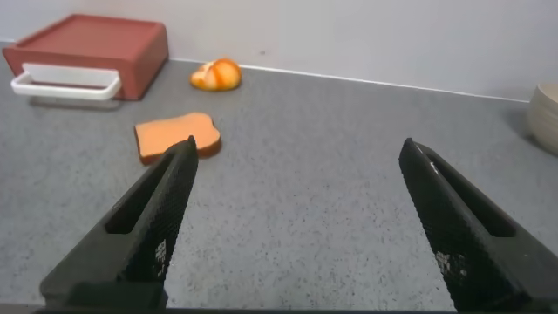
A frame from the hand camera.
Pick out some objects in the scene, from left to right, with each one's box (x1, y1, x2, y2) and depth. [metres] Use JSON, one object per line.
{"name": "red box with white handle", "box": [3, 14, 168, 100], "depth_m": 0.457}
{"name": "bread slice", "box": [135, 113, 221, 165], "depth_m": 0.409}
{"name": "orange bread roll", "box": [190, 58, 242, 91], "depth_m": 0.560}
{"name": "beige bowl", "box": [527, 84, 558, 154], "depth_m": 0.524}

